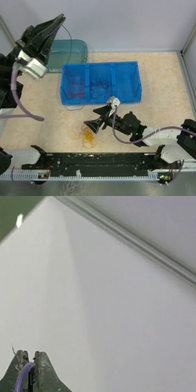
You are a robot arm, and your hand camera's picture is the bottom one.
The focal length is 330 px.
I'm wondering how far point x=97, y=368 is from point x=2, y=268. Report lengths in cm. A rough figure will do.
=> 34 cm.
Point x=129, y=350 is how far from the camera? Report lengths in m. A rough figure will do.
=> 0.82 m.
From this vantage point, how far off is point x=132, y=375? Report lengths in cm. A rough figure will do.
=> 79 cm.
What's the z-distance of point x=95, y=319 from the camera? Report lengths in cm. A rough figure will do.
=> 83 cm.
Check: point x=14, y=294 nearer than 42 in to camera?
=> Yes.
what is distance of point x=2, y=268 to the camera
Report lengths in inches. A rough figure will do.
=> 32 in.
